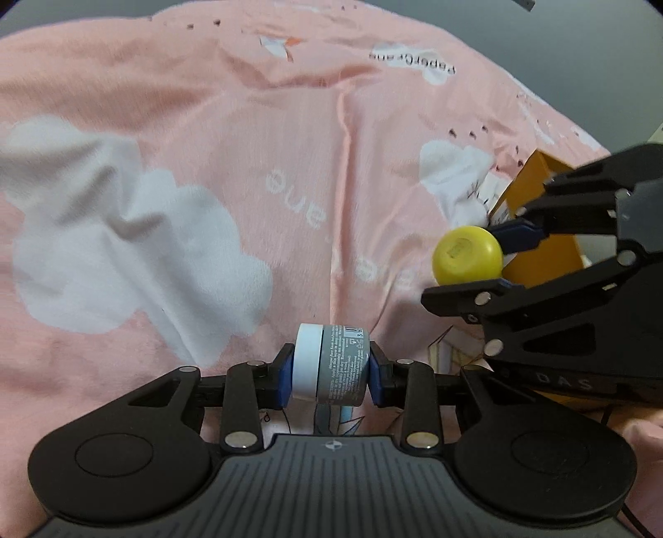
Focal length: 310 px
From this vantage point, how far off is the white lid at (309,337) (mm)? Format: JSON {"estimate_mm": 133}
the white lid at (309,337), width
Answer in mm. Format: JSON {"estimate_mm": 11}
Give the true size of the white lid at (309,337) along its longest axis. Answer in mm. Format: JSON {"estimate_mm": 34}
